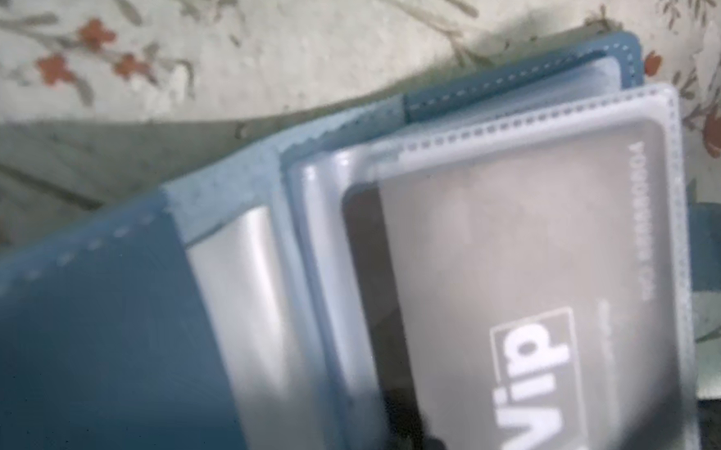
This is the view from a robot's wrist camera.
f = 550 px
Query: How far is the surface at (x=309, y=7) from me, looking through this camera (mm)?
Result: 83 mm.
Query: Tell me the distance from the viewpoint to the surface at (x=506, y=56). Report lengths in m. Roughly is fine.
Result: Its depth is about 0.10 m.
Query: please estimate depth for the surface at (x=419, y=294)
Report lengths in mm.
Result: Looks like 90 mm.
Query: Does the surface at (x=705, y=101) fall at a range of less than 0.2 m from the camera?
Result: Yep.
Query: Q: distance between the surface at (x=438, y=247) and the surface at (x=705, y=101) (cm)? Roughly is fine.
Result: The distance is about 9 cm.
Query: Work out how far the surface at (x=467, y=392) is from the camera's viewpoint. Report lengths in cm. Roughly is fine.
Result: About 10 cm from the camera.
